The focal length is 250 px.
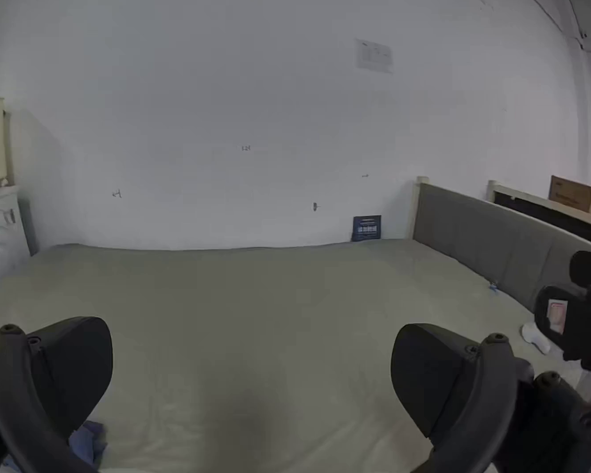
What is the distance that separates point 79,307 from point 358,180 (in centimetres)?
130.5

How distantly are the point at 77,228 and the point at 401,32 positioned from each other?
2.06m

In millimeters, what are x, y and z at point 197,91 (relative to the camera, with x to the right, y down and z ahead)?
(-414, -635, 914)

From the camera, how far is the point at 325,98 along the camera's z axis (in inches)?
41.77

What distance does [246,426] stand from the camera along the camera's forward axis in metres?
0.39

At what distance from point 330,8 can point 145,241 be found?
1.50m

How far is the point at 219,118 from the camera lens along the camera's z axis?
984mm

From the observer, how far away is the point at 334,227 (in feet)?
4.27

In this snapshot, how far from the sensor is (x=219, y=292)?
0.80m

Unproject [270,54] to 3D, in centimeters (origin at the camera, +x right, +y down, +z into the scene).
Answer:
(-8.4, -81.2, 92.7)

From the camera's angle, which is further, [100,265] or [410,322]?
[100,265]

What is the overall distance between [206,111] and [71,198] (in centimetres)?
84.0

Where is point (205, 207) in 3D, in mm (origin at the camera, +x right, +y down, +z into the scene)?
(-417, -130, 1107)

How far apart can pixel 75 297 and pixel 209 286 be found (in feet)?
1.59

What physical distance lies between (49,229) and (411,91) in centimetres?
216.2

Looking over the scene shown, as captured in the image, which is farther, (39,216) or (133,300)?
(39,216)

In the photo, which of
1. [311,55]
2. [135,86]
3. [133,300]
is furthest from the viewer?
[311,55]

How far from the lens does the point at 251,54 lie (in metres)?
0.91

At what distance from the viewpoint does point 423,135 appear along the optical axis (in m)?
1.25

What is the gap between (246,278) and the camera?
2.983 ft

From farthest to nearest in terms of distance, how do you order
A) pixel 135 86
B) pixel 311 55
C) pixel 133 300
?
pixel 311 55
pixel 135 86
pixel 133 300

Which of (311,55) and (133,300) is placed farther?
(311,55)

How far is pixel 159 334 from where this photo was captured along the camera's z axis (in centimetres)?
56.9
